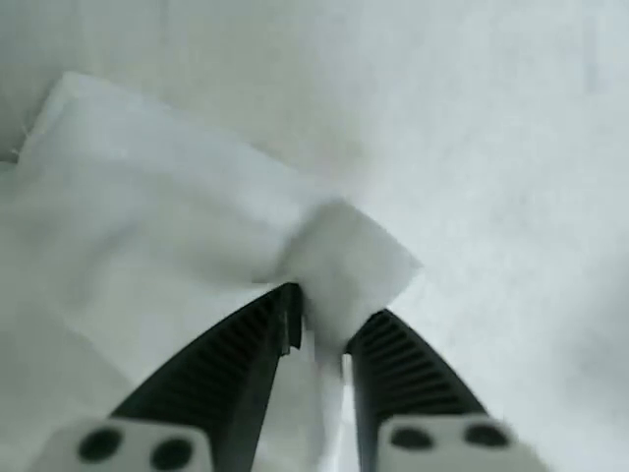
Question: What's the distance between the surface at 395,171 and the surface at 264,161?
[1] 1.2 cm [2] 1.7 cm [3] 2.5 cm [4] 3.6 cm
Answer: 4

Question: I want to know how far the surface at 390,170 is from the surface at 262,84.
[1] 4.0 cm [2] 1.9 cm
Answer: 1

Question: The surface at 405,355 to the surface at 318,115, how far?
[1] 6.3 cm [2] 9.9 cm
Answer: 1

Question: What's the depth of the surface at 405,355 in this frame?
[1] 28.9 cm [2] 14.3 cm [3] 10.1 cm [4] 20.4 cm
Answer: 3

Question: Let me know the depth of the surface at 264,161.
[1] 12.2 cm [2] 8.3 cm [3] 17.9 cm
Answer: 1

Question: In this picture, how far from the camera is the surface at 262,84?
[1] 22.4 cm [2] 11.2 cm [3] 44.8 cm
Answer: 2

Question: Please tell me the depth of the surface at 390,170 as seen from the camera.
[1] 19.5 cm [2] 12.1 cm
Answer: 2

